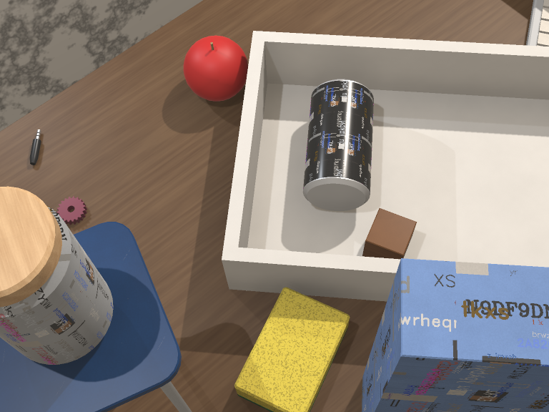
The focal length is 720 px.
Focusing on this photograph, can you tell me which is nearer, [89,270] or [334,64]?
[89,270]

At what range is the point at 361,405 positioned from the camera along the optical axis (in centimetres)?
64.7

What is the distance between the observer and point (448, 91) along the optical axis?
2.589ft

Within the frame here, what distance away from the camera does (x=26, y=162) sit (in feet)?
2.544

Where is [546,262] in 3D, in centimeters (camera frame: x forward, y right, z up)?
(70.0, 26.7, -5.5)

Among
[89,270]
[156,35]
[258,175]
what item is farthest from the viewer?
[156,35]

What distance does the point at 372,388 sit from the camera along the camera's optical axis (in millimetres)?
546

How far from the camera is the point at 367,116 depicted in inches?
28.33

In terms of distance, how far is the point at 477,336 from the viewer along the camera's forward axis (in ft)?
1.249

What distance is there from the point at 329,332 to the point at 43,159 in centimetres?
36.6

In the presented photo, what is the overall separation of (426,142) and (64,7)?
71.6 cm

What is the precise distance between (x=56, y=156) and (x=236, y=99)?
0.206 meters

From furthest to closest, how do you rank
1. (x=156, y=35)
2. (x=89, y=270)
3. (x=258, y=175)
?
(x=156, y=35) → (x=258, y=175) → (x=89, y=270)

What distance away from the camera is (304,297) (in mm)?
660

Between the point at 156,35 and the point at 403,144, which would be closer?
the point at 403,144

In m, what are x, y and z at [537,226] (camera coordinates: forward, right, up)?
(0.718, 0.265, -0.020)

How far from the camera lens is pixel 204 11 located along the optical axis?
33.98 inches

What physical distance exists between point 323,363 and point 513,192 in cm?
27.5

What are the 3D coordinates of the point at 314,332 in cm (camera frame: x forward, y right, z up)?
(64.5, 3.6, -11.4)

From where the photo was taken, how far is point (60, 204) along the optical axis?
741 millimetres

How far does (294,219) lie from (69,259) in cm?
39.5

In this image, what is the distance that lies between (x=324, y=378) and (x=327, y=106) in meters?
0.266
